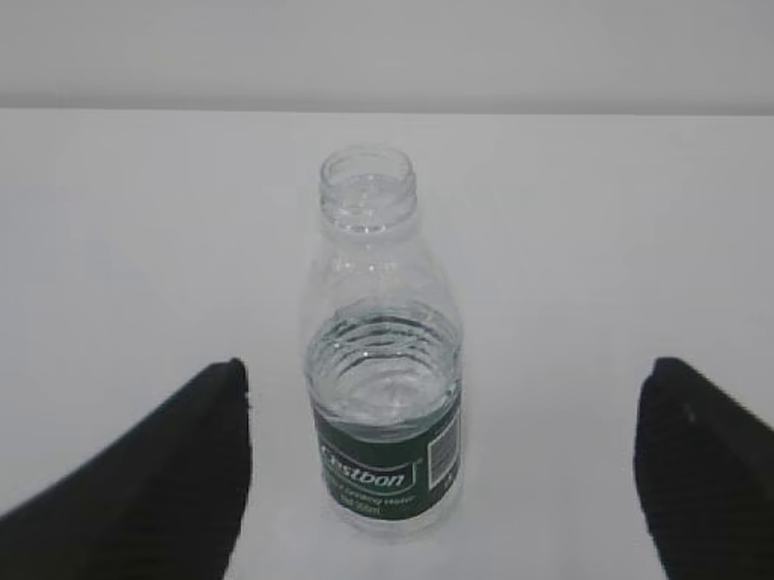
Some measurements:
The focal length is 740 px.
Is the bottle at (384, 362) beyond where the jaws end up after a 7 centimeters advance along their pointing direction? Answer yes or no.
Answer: yes
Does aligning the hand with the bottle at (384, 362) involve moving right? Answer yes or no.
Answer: no
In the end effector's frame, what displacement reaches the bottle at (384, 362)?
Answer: 1.6 centimeters left; 7.0 centimeters down; 10.8 centimeters forward
